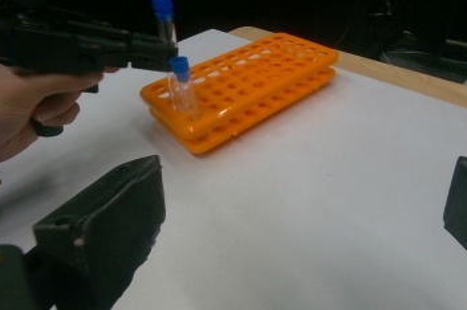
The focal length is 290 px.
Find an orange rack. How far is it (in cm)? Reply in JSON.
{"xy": [259, 77], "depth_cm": 35.5}
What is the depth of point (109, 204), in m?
0.063
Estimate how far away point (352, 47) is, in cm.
157.0
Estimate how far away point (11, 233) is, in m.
0.264
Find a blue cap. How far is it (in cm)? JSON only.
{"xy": [178, 61], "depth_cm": 25.7}
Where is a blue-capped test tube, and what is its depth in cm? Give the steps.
Location: (182, 89)
Edges: (174, 57), (187, 111)
Size in the image = √((187 - 174)² + (111 - 57)²) = 56 px
Actual size ≈ 5.5 cm
Depth = focal length · actual size / size in the image = 290 · 5.5 / 56 = 28.5 cm
